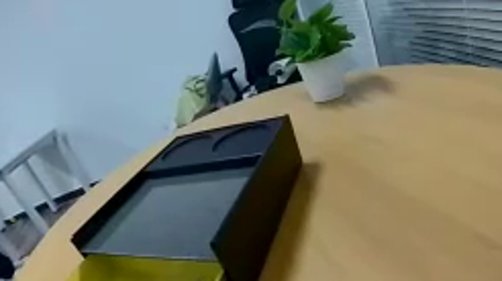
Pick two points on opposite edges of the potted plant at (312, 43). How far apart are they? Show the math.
Actual span: about 16.2 cm
Endpoints: (305, 84), (319, 8)
Apparent span = sqrt((319 - 305)^2 + (84 - 8)^2) = 77 px
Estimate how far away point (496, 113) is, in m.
0.38
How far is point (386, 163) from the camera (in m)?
0.38
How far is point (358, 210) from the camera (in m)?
0.32
